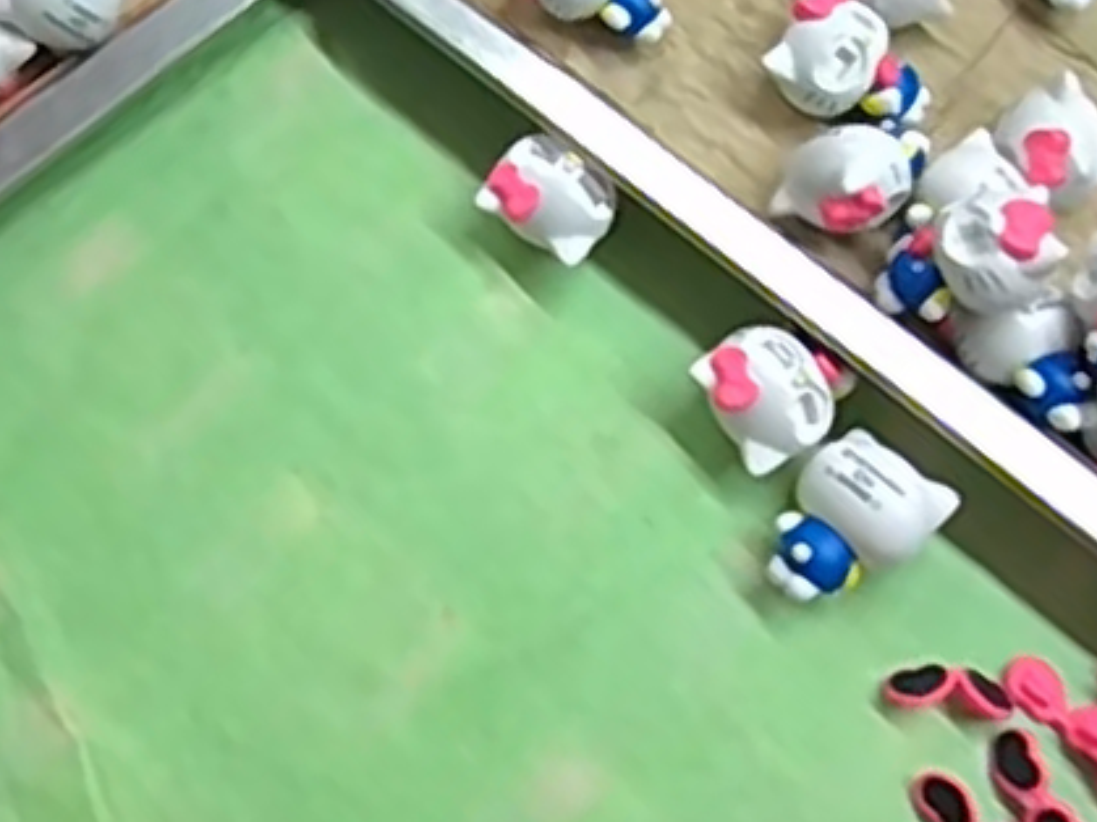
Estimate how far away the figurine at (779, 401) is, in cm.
28.7
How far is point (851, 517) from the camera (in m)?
0.266
